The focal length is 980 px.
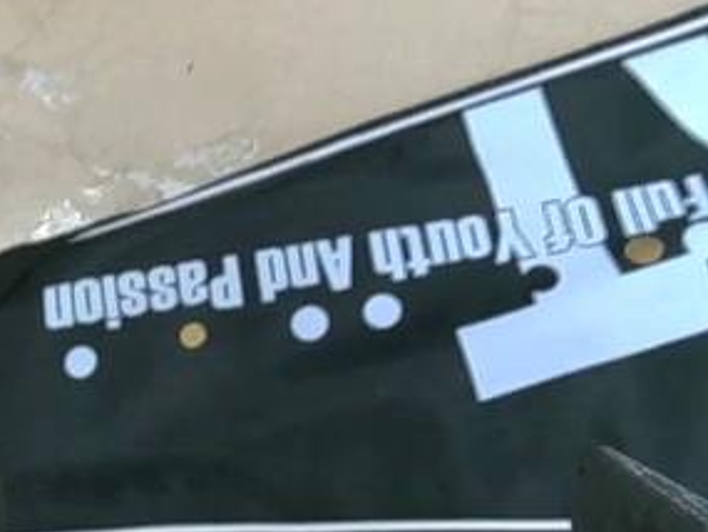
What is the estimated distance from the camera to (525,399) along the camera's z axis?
1.029 feet

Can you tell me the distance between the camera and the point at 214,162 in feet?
1.216

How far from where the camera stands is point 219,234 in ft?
1.102

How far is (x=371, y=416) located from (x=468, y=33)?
0.152 m

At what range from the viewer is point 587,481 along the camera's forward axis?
143 mm

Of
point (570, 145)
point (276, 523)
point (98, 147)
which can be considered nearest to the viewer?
point (276, 523)

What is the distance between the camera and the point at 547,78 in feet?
1.157

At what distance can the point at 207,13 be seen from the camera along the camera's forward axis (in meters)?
0.382

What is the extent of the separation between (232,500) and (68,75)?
0.179 m

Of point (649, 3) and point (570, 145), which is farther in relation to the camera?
point (649, 3)

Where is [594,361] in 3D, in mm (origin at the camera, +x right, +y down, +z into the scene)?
(76, 31, 316)

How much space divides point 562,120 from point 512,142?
0.019 metres

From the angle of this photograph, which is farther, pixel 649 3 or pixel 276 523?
pixel 649 3

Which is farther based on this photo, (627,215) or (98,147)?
(98,147)

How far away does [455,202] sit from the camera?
1.106 ft

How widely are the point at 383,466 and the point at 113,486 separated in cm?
9.0

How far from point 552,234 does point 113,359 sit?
0.152m

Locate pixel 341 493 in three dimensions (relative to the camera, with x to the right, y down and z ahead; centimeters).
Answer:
(-0.4, 7.4, 31.2)

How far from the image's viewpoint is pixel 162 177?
37.1 cm

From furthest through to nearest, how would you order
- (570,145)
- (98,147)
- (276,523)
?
(98,147) > (570,145) > (276,523)

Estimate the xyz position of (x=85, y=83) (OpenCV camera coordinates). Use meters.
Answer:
(-0.104, -0.070, 0.379)

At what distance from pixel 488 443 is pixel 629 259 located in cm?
7.6

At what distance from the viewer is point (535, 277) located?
0.325 metres
